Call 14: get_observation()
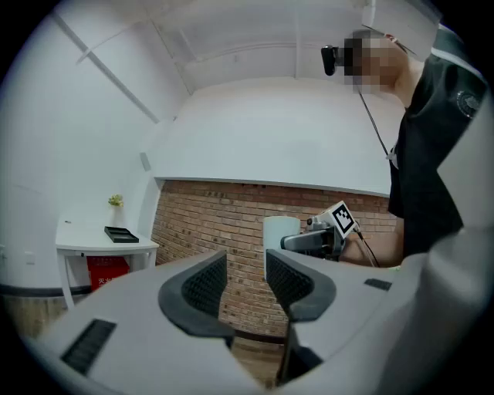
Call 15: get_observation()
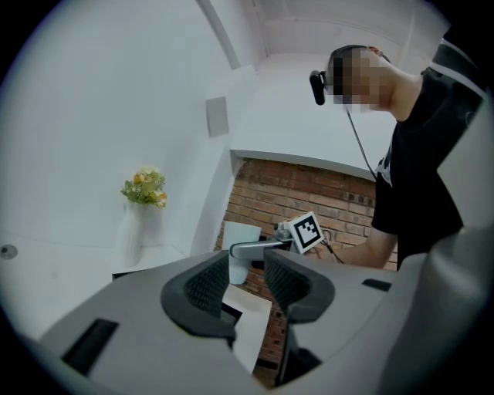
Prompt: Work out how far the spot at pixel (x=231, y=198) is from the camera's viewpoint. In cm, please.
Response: 72.2 cm

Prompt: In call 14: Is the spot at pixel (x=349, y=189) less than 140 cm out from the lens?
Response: yep

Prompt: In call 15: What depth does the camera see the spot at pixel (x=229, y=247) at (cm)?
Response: 21.0 cm

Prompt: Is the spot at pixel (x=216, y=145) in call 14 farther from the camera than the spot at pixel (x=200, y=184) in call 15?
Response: yep

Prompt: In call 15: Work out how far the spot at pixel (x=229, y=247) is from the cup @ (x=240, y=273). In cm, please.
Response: 5.9 cm

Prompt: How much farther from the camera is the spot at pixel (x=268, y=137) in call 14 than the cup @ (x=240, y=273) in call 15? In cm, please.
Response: 73.1 cm

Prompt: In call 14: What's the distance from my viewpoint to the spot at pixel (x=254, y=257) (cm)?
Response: 83.0 cm

